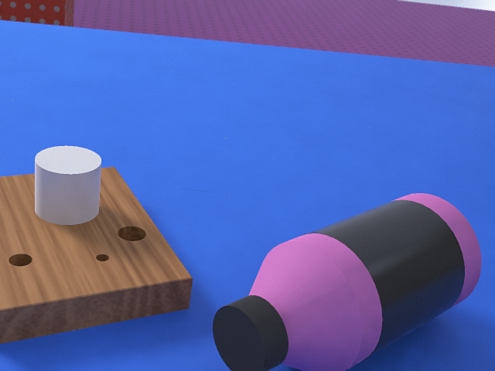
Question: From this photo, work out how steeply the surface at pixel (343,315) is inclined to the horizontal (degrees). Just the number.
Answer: 65

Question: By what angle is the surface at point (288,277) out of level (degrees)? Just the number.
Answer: 33

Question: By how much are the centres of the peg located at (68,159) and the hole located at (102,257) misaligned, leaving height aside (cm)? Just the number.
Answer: 5

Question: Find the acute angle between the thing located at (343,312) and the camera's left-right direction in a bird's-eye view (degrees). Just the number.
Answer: 43

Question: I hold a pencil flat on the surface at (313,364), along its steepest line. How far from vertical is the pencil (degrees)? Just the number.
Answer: 26

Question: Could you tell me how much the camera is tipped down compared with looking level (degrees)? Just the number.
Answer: 27

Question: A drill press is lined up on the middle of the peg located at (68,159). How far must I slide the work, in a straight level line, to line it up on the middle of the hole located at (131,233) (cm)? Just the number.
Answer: 4

